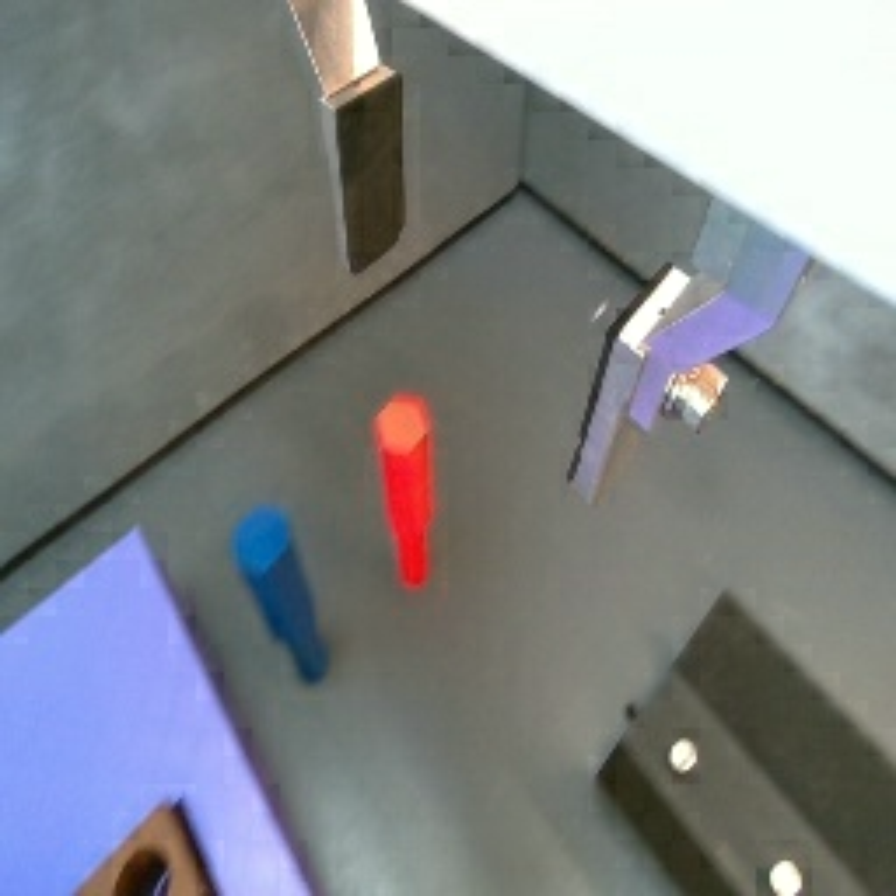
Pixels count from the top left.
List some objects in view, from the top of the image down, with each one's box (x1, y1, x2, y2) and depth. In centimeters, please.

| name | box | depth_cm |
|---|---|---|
| blue peg | [231, 508, 329, 682] | 20.3 |
| purple board | [0, 532, 308, 896] | 22.2 |
| black metal block | [598, 595, 896, 896] | 25.2 |

